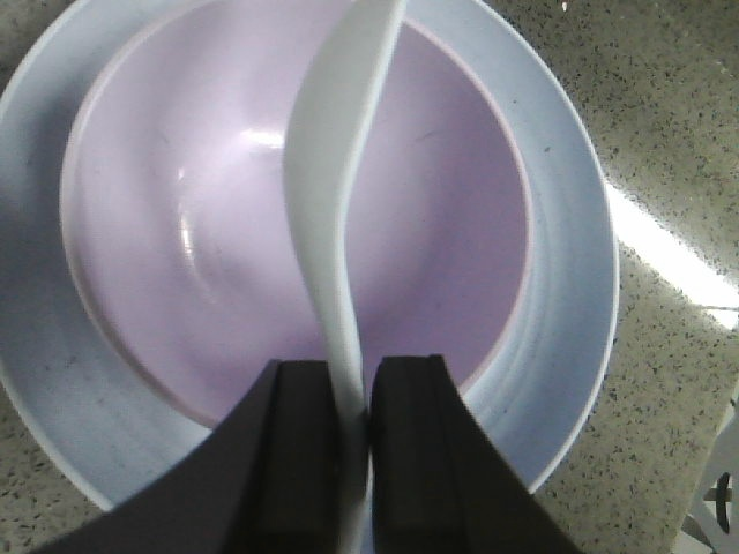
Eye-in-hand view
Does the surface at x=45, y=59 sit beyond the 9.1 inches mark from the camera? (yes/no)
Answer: no
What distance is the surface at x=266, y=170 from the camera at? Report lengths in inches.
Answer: About 8.5 inches.
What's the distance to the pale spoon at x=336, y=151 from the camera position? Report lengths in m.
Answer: Roughly 0.108 metres from the viewpoint.
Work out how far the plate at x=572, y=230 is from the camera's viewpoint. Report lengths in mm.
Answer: 236 millimetres, roughly.
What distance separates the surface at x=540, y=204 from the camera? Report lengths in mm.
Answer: Somewhere near 241 millimetres.
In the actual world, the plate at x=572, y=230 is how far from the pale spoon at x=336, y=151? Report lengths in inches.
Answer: Looks like 6.2 inches.
